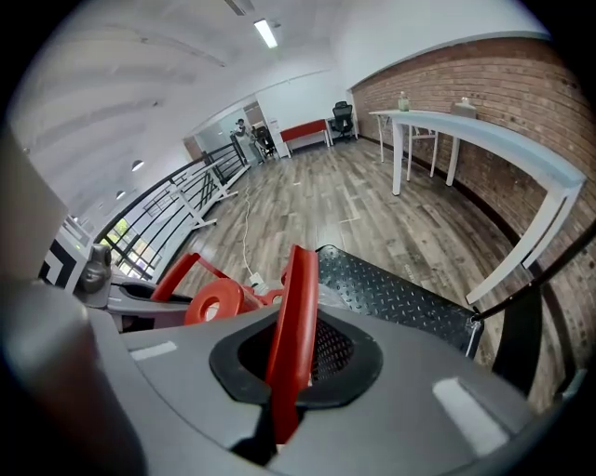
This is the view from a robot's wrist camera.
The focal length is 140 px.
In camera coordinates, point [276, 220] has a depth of 1.50 meters.
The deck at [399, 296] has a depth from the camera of 0.49 meters.
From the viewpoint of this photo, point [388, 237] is 0.91 meters away.
